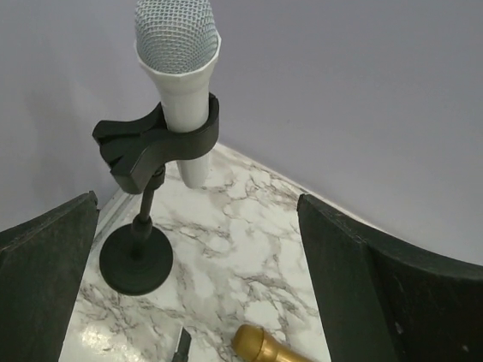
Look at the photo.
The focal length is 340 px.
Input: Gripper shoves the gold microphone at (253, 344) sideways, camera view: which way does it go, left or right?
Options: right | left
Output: right
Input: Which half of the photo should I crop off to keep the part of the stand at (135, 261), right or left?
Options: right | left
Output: right
